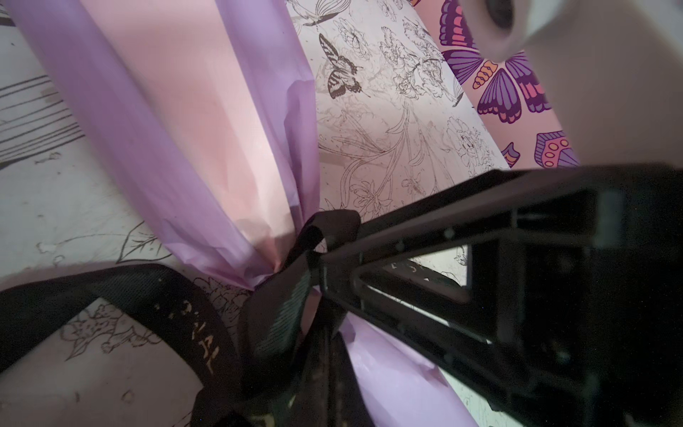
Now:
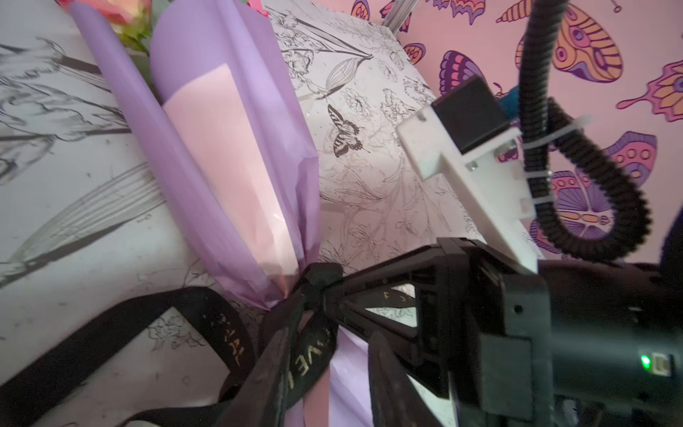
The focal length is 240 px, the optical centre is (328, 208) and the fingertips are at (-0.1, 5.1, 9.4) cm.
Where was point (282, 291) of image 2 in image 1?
[271, 262]
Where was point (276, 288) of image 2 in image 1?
[262, 258]
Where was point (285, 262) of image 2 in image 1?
[274, 218]
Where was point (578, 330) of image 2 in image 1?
out of view
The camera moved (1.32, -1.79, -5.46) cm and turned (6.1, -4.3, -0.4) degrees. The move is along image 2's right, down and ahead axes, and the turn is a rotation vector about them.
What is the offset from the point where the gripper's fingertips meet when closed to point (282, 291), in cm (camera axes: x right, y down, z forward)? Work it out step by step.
Match in image 1: (271, 262)
Lens distortion: small
With the camera's turn undone = (271, 262) rotated by (-6.1, 4.3, 0.4) degrees = (288, 288)
Shift in x = 288 - 282 = 6 px, too small to triangulate
Depth by eye ≈ 16.0 cm
Right of the camera ≈ -3.1 cm
Down from the camera ≈ 5.2 cm
Offset = (right, down, depth) - fingertips = (-3.1, 5.2, 16.0) - (-0.1, 5.1, 9.4) = (-3.0, 0.1, 6.6) cm
Between the fingers? no
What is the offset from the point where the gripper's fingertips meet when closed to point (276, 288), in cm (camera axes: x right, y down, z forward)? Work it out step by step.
Match in image 1: (262, 258)
Lens distortion: small
With the camera's turn undone = (262, 258) rotated by (-6.1, 4.3, 0.4) degrees = (279, 284)
Shift in y = 284 - 288 = -4 px, too small to triangulate
Depth by eye ≈ 16.0 cm
Right of the camera ≈ -3.4 cm
Down from the camera ≈ 5.0 cm
Offset = (right, down, depth) - fingertips = (-3.4, 5.0, 16.0) - (-0.1, 5.1, 9.4) = (-3.3, -0.1, 6.6) cm
Between the fingers? no
